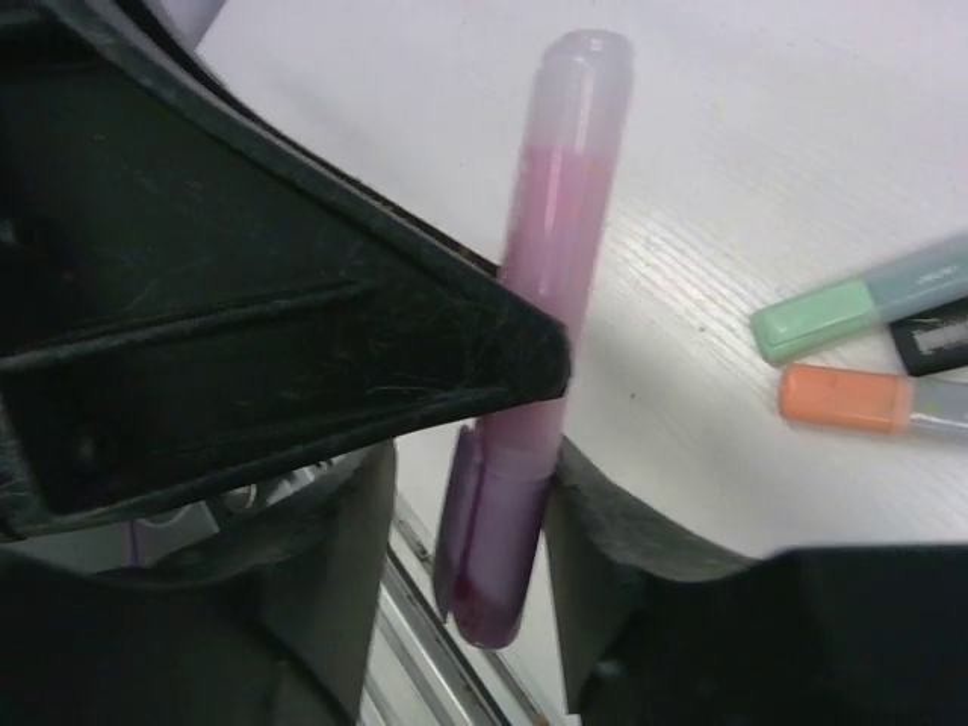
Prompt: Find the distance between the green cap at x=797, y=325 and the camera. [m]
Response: Approximately 0.24 meters.

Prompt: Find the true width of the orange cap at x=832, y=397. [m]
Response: Approximately 0.02 meters.

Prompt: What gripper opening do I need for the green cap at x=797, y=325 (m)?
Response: Approximately 0.02 meters.

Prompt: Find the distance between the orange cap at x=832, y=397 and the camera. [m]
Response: Approximately 0.23 meters.

